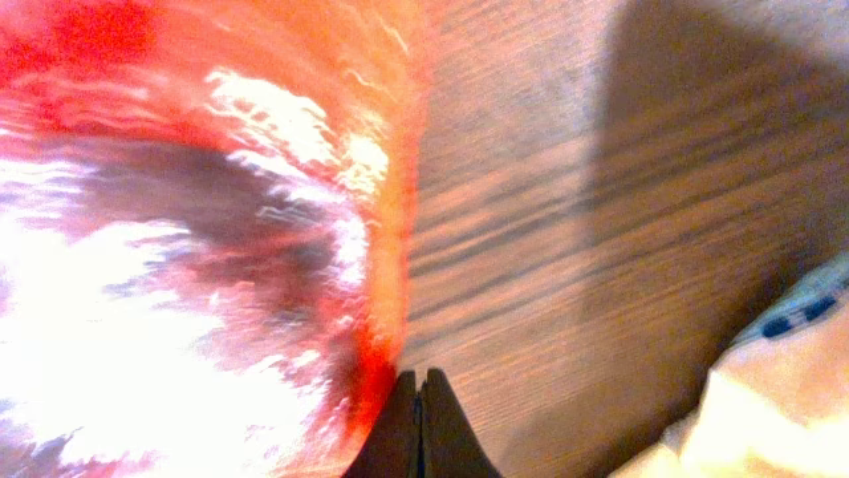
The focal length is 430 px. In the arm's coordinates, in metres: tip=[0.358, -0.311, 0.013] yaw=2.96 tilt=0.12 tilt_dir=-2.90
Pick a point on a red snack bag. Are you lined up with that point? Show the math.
Red snack bag: pixel (210, 120)
Going straight down, the gripper lands at: (415, 347)
Gap right in the picture ≈ -0.038 m
Gap up in the picture ≈ 0.058 m
Picture right, in the arm's axes = (cos(yaw), sin(yaw)) = (cos(2.96), sin(2.96)) = (-0.984, 0.181)
Picture up, in the arm's axes = (-sin(yaw), cos(yaw)) = (-0.181, -0.984)
Move = gap right × picture right + gap up × picture up = -0.038 × (-0.984, 0.181) + 0.058 × (-0.181, -0.984) = (0.027, -0.064) m
Target = tip + move = (0.358, -0.311) + (0.027, -0.064) = (0.385, -0.375) m
Length of the move = √(0.027² + (-0.064)²) = 0.069 m
Lined up (within 0.02 m)? 0.069 ≥ 0.02, so no
